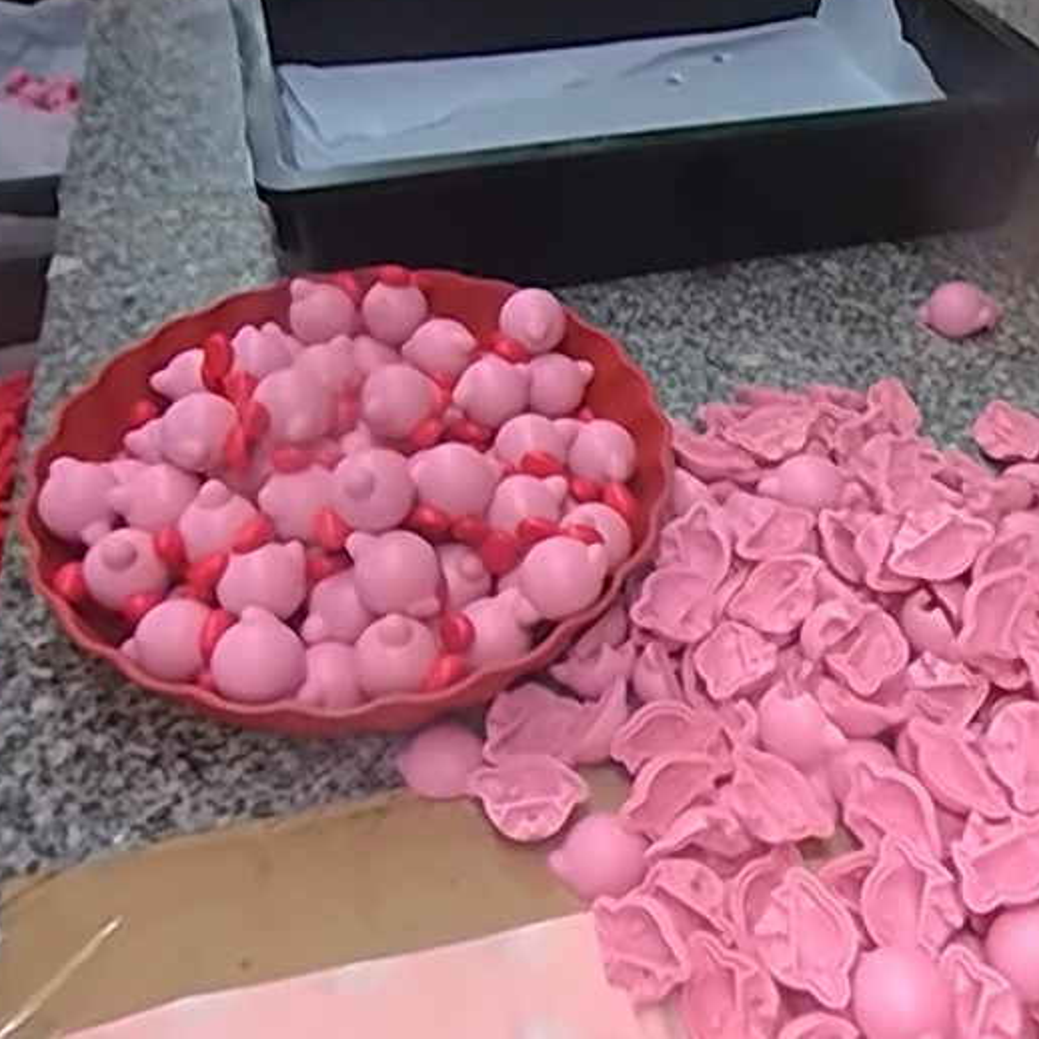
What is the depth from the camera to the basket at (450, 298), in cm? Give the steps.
Edge pixels: (23, 502), (669, 498)
True span across the line of sight ≈ 25.9 cm
Apparent span = √((669 − 23)² + (502 − 498)²) = 646 px
Focal length ≈ 1180 px
Depth = focal length × true span / apparent span = 1180 × 25.9 / 646 = 47.3 cm
